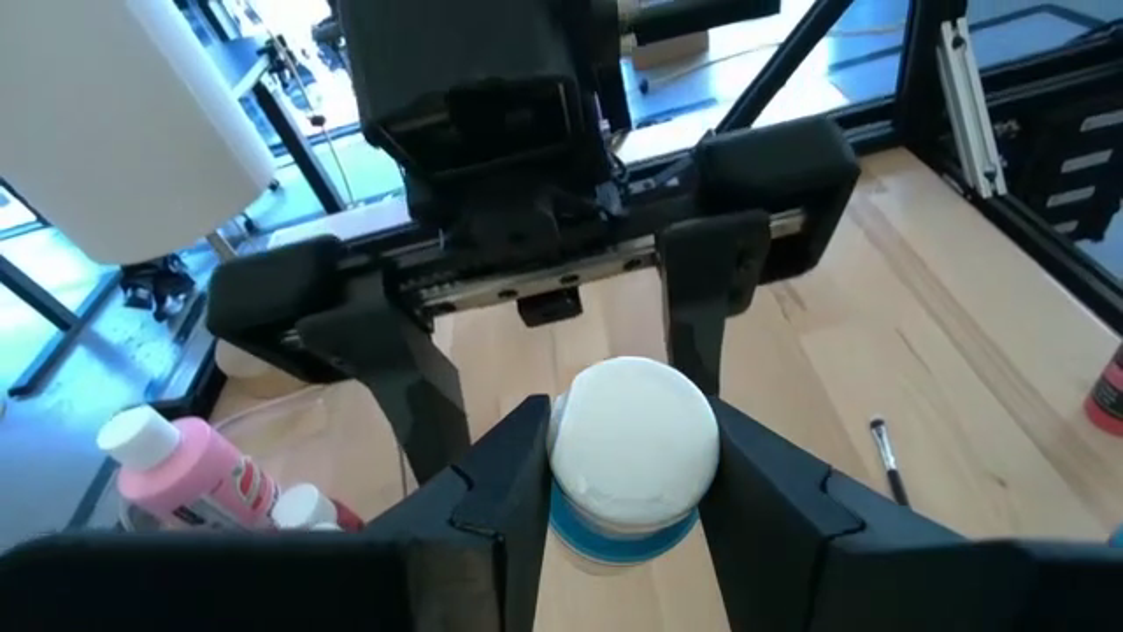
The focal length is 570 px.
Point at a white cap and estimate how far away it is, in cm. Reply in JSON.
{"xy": [137, 438], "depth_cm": 28.0}
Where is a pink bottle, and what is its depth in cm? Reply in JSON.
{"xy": [188, 476], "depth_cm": 29.2}
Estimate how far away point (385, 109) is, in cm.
12.5
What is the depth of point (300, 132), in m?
1.984
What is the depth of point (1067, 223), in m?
0.621
